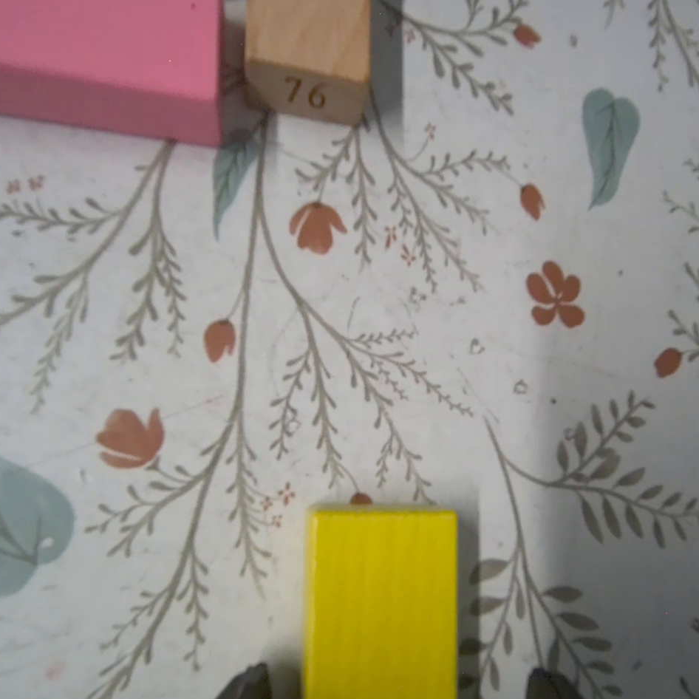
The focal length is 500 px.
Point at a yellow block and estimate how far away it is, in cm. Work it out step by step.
Position in the image: (380, 624)
Opposite edges: (303, 688), (456, 690)
Size in pixels = sqrt((456 - 303)^2 + (690 - 688)^2) = 153 px
Real size: about 2.7 cm
Depth = focal length * real size / size in pixels = 500 * 2.7 / 153 = 8.8 cm
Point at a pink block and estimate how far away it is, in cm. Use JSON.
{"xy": [89, 54], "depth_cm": 8.7}
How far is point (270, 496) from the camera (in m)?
0.103
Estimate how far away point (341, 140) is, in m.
0.114
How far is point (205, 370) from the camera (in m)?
0.101
